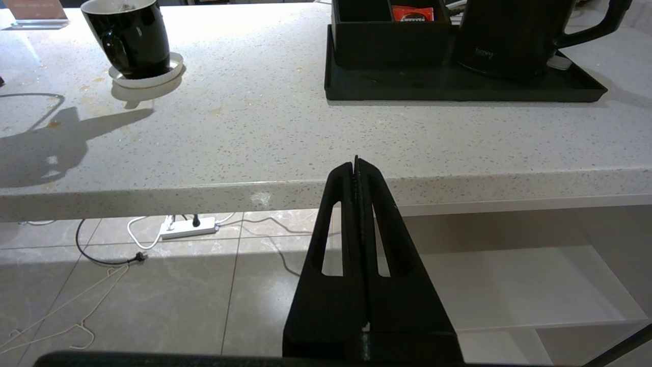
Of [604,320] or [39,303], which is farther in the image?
[39,303]

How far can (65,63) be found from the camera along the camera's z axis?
512mm

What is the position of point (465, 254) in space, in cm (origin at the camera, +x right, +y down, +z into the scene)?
(30.1, 15.2, 70.4)

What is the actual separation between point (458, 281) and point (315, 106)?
19.05 inches

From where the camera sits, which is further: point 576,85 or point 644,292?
point 644,292

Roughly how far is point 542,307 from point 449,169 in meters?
0.50

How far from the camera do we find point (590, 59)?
1.629 feet

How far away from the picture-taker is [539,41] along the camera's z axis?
412 mm

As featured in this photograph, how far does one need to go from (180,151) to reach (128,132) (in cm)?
8.1

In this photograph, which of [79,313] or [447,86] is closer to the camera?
[447,86]

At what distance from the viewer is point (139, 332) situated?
1.13 meters

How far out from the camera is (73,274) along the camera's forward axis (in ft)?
4.18

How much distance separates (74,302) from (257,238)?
2.310ft

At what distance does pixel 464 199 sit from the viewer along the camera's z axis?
330 millimetres

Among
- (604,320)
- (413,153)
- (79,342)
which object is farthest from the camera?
(79,342)

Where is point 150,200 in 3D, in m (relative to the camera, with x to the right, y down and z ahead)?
(-0.166, 0.015, 0.308)

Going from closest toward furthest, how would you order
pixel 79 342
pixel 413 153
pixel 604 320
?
pixel 413 153, pixel 604 320, pixel 79 342

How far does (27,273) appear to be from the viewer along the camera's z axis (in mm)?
1266

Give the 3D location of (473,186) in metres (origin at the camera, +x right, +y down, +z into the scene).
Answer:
(0.145, 0.002, 0.321)

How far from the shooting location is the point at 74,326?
1.15m

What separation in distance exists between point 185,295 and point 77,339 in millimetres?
368

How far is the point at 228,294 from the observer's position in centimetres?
121.6

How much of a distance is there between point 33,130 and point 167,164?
0.632 feet
